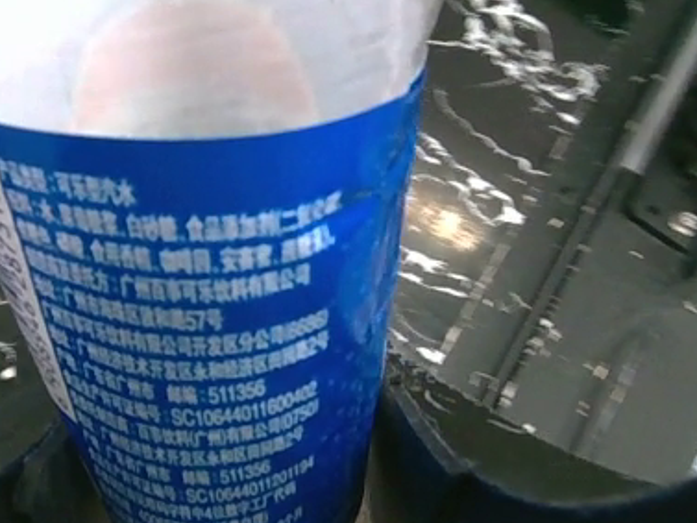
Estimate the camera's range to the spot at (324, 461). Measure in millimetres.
~79 millimetres

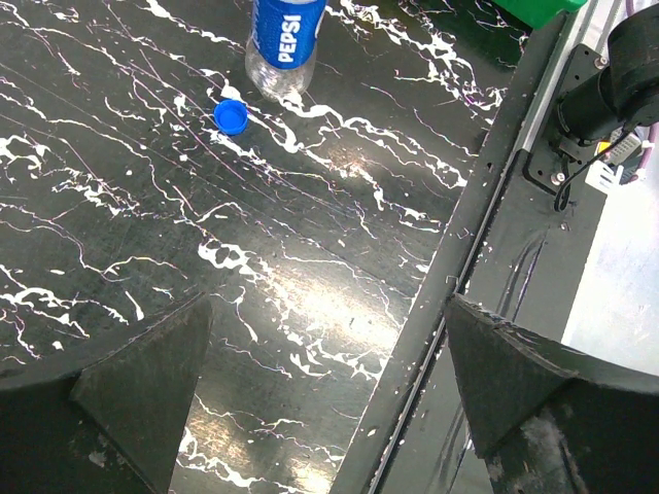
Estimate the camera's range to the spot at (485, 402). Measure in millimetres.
~110 millimetres

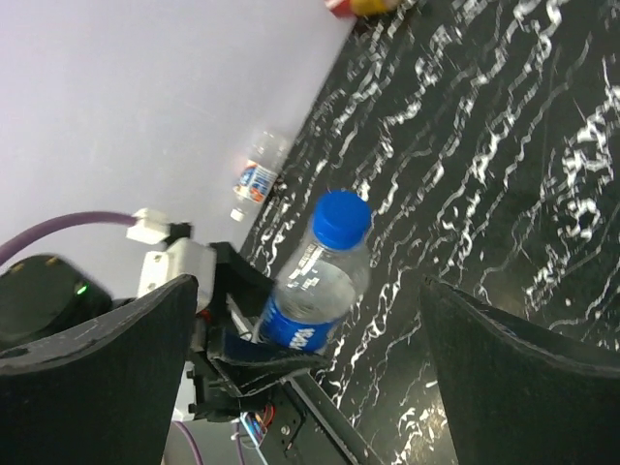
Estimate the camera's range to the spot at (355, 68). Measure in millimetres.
~706 millimetres

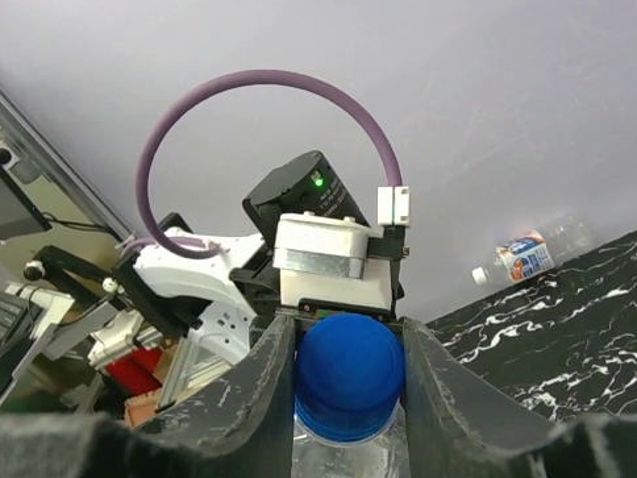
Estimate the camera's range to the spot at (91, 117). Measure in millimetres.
~793 millimetres

